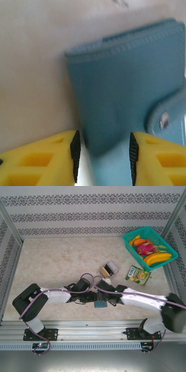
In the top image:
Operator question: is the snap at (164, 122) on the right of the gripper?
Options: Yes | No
Yes

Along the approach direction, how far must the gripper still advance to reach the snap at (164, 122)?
1.9 centimeters.

